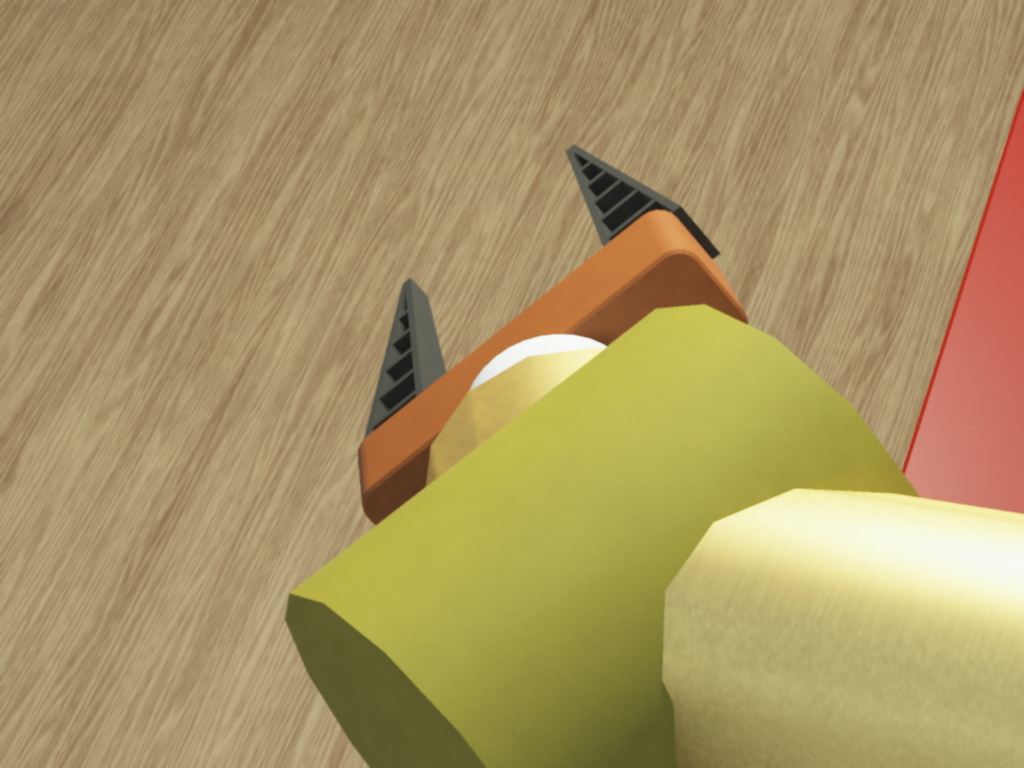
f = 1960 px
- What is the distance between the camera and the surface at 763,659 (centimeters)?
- 39.0 centimeters
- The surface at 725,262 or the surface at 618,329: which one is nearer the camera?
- the surface at 618,329
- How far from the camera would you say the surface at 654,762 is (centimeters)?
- 40.1 centimeters
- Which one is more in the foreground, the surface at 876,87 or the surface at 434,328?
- the surface at 434,328
